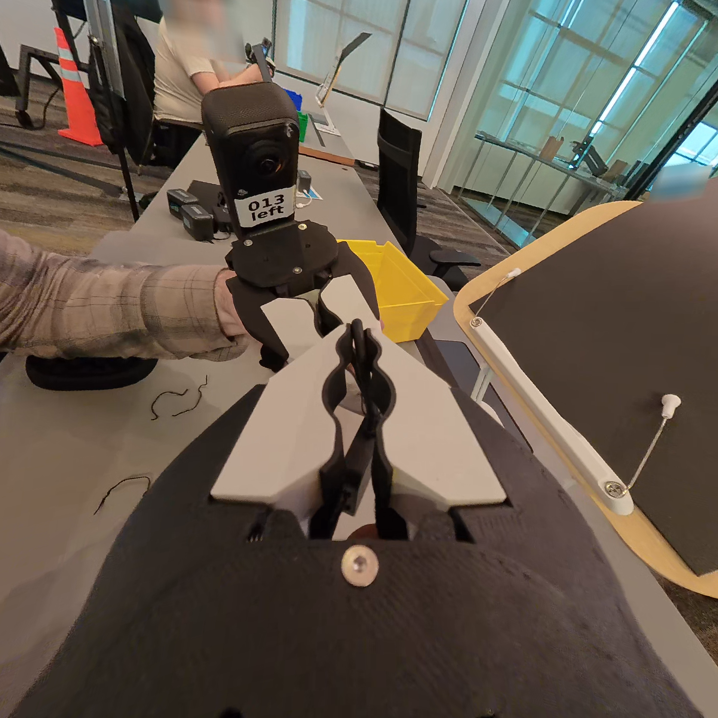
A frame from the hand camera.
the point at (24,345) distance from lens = 11.9 in.
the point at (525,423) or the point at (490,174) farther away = The point at (490,174).
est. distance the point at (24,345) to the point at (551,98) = 246.2 in.
